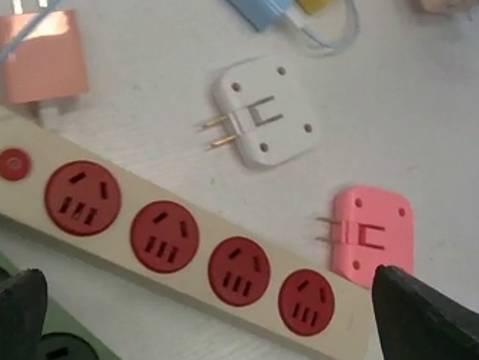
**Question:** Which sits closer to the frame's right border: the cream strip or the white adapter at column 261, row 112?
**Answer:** the white adapter

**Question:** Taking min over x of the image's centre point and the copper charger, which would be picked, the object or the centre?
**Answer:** the object

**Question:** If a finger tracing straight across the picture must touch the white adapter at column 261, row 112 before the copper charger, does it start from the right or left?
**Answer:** right

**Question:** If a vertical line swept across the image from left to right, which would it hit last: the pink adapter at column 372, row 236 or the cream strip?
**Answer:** the pink adapter

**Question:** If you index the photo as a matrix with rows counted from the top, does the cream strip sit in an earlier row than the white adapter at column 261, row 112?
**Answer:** no

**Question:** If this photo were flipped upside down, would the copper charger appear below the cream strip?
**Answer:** yes

